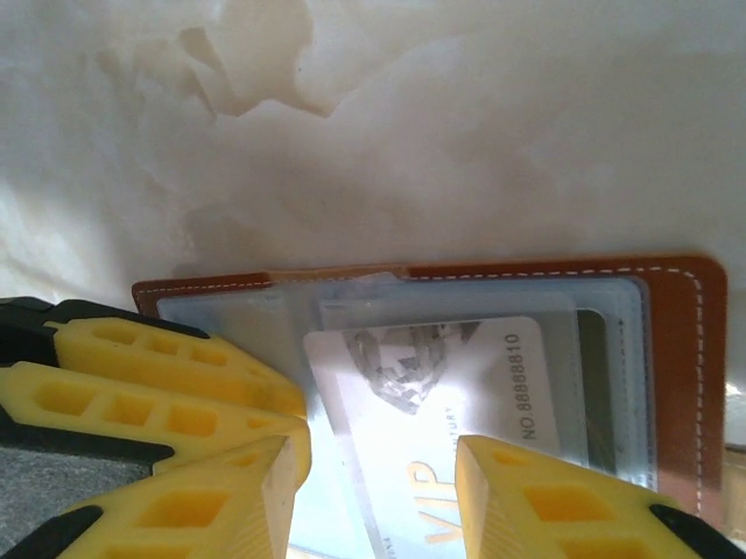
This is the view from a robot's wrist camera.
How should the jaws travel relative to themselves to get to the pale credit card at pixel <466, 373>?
right: 0.8 inches / up: 0.5 inches / forward: 0.4 inches
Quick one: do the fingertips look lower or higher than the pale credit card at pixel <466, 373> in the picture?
lower
